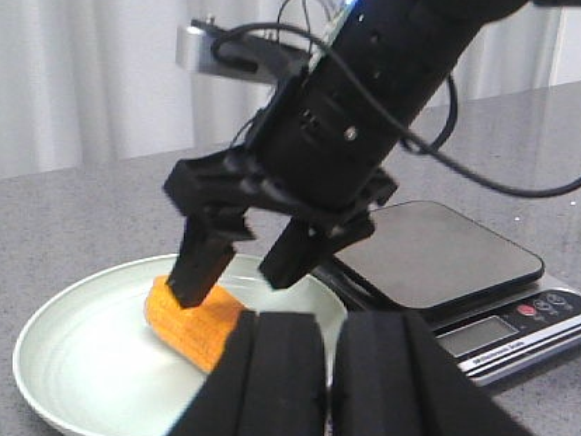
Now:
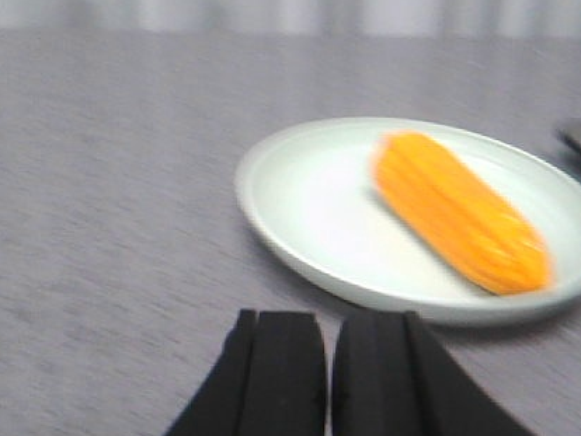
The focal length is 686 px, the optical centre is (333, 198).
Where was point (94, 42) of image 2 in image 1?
out of view
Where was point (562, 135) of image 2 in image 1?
hidden
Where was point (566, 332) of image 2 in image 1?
hidden
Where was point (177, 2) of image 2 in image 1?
out of view
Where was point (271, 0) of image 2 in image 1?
[22, 144]
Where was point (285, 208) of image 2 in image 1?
[61, 373]
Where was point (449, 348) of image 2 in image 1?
out of view
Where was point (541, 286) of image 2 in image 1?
hidden
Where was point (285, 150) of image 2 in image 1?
[53, 313]
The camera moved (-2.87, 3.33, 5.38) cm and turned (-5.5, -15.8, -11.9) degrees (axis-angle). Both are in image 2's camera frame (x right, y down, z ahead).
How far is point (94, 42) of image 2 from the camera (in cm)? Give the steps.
Same point in image 1: out of view, so can't triangulate
Depth ≈ 64.6 cm
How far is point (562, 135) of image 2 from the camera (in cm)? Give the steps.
Same point in image 1: hidden, so can't triangulate
Depth ≈ 45.4 cm
